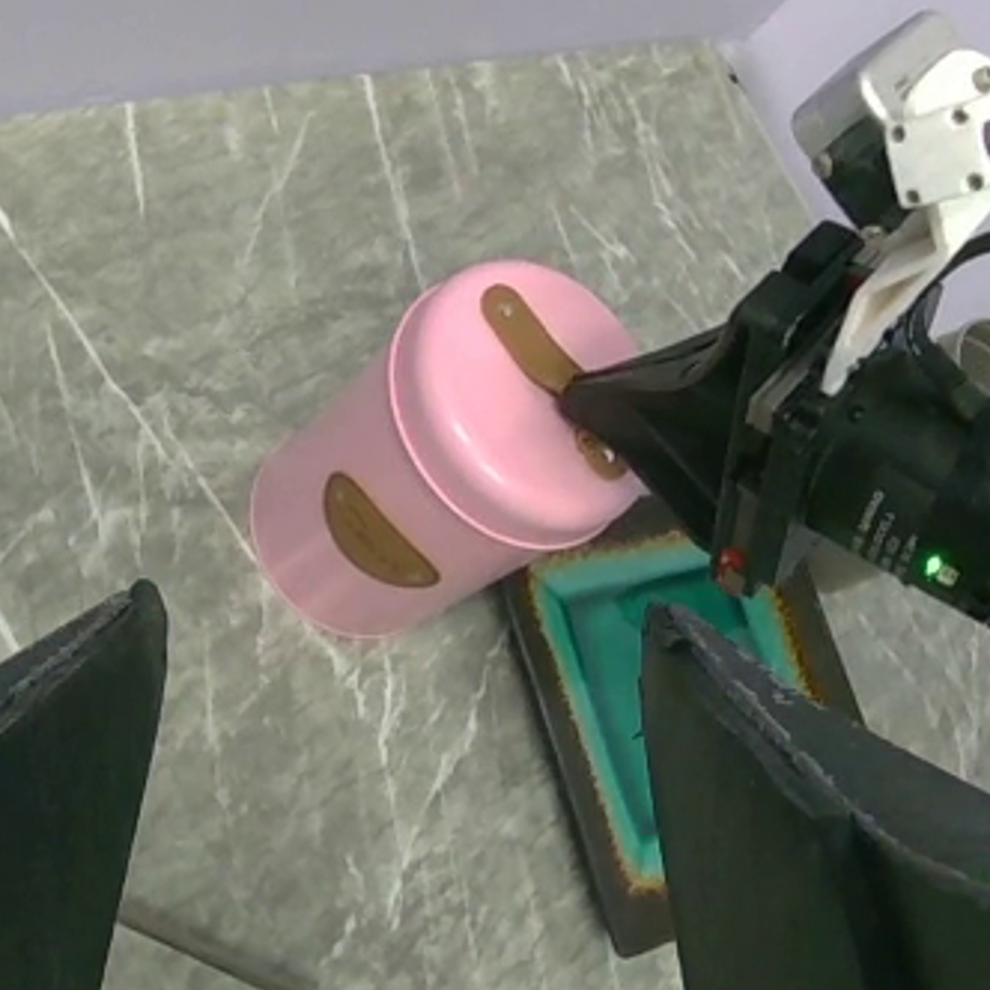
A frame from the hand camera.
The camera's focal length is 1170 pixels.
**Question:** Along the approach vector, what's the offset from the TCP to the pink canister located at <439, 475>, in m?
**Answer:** 0.178

